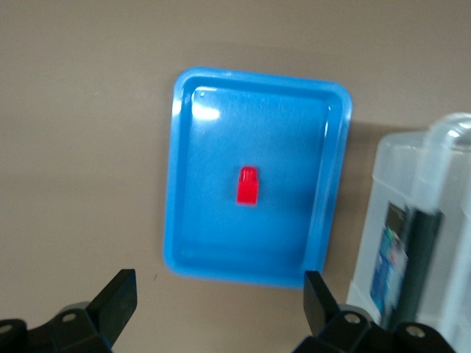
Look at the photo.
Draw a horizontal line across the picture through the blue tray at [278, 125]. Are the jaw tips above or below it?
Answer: Below.
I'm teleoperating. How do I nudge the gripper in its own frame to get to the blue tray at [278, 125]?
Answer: Right by 7.5 centimeters, up by 12.3 centimeters, forward by 30.2 centimeters.
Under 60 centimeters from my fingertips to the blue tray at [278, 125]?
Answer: Yes.
